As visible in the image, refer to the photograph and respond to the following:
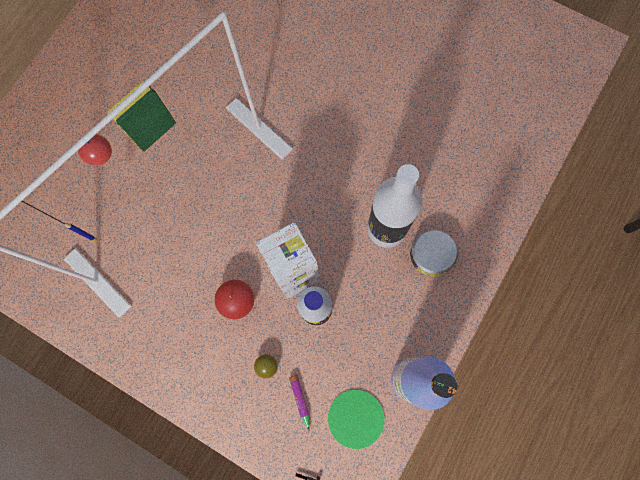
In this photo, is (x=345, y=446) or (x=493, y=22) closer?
(x=345, y=446)

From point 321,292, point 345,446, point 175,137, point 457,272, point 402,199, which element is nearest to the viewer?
point 402,199

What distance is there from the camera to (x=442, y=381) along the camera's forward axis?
0.690 meters

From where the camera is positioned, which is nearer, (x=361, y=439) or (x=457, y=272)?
(x=361, y=439)

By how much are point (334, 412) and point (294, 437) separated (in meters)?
0.083

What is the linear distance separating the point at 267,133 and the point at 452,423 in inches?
39.90

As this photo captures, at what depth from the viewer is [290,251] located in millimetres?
832

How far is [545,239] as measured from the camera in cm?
169.0

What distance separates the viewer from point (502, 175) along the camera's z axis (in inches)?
41.95

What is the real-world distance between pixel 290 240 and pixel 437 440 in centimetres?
100.4

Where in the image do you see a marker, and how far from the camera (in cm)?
(300, 400), 96.3 cm

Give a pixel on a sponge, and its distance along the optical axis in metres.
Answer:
(144,118), 0.770 metres

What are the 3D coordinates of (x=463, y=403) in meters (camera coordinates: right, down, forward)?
(0.417, 0.476, 1.586)

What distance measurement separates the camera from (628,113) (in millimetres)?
1778

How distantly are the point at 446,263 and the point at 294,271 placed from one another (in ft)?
1.042

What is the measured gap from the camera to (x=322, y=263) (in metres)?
1.034

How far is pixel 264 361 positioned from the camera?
0.955 metres

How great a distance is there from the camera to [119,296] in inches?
40.03

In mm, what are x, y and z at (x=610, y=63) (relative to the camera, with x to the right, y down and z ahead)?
(594, -361, 1114)
